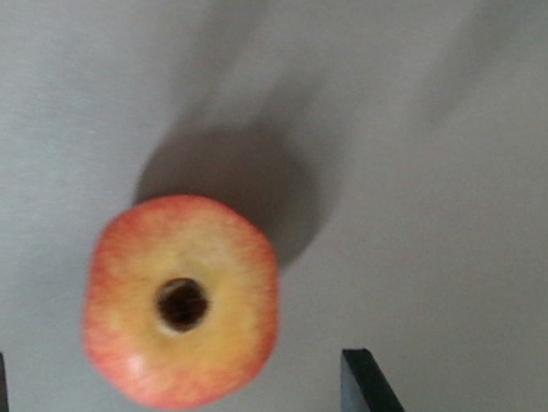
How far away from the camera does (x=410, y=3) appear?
0.199 meters

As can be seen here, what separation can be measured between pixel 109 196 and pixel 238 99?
6.9 cm

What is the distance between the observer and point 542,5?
20.3cm

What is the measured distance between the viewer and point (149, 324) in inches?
7.31

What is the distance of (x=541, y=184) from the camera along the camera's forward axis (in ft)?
0.780

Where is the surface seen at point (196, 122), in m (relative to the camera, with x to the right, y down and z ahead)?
(-0.031, -0.032, 0.218)

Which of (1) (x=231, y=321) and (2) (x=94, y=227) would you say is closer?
(1) (x=231, y=321)

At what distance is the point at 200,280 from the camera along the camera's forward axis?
187mm

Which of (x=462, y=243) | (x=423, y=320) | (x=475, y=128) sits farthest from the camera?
(x=423, y=320)

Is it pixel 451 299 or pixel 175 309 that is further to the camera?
pixel 451 299

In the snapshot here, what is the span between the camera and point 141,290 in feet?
0.604

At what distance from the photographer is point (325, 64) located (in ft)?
0.685

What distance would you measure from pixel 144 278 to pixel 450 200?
128mm

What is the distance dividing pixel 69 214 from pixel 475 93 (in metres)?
0.169

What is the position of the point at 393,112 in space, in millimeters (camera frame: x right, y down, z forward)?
(45, -36, 219)

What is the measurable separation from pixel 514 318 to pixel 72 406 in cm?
21.8

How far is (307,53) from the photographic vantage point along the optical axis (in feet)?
0.677

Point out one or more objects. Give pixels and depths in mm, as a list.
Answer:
- pomegranate (179, 297): 192 mm
